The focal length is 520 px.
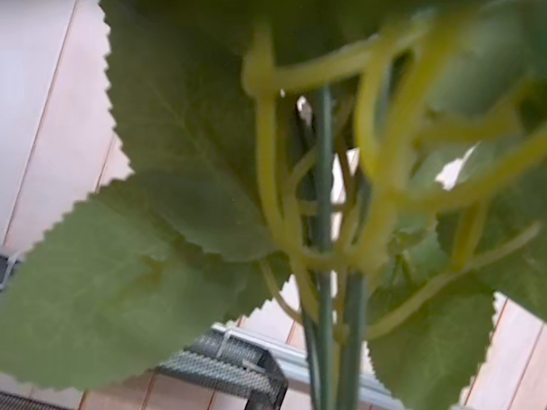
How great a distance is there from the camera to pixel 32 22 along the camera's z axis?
0.57m

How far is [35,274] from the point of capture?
8.3cm

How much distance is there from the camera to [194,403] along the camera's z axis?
24.54 inches

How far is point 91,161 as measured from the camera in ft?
1.94

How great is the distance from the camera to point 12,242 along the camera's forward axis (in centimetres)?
57.6

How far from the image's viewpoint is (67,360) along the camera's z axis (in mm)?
81

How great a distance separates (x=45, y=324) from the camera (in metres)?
0.08
